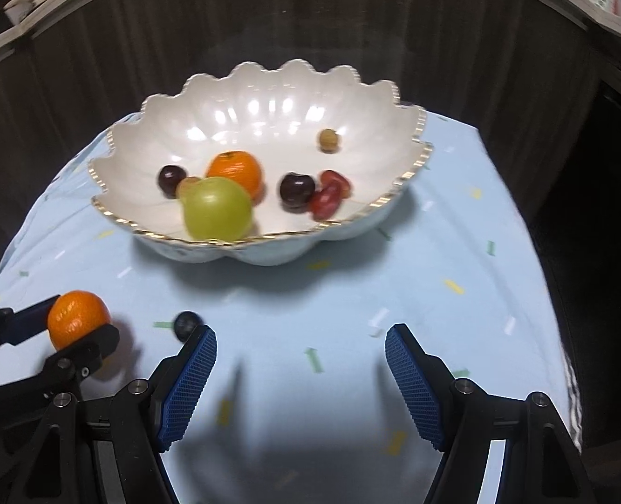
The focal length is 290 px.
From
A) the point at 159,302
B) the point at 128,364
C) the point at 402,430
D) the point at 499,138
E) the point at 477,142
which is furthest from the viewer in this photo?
the point at 499,138

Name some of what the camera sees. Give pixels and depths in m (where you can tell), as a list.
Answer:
- mandarin (77, 318): 0.116 m
- berry (186, 325)

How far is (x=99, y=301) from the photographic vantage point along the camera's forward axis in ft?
0.447

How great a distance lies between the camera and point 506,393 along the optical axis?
0.436 feet

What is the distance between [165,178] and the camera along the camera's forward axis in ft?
0.729

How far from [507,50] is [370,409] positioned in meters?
0.613

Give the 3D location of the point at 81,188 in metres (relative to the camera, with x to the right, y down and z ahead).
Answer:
(-0.269, -0.075, 0.254)

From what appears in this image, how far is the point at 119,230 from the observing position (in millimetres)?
219

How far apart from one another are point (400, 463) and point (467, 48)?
0.597 m

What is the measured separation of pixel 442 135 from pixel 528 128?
389 millimetres

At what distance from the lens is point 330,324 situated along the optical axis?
0.561ft

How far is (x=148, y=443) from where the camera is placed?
0.166 ft

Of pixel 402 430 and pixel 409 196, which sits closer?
pixel 402 430

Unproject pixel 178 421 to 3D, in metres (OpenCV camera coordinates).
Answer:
(-0.040, 0.052, 0.070)

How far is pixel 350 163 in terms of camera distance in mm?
261

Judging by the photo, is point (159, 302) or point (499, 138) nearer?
point (159, 302)

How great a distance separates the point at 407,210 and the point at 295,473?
0.207 metres

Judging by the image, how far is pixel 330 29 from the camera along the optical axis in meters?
0.393
